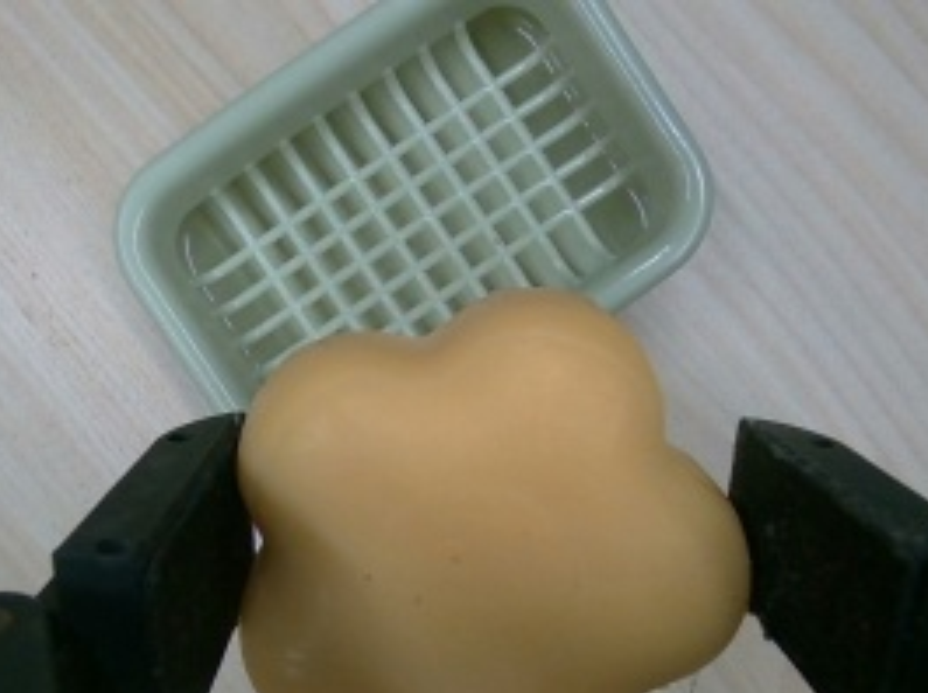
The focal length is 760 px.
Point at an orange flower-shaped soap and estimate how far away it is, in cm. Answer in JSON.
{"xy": [499, 582], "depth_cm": 7.5}
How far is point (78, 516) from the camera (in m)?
0.204
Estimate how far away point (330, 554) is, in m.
0.075
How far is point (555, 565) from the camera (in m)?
0.075
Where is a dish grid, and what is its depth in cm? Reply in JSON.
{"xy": [425, 201], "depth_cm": 18.4}
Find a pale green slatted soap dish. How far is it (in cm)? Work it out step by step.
Position in the image: (456, 162)
Edges: (120, 254), (669, 111)
Size in pixels = sqrt((669 - 120)^2 + (254 - 111)^2) = 567 px
Real size: about 12.5 cm
Depth = focal length * real size / size in pixels = 760 * 12.5 / 567 = 16.8 cm
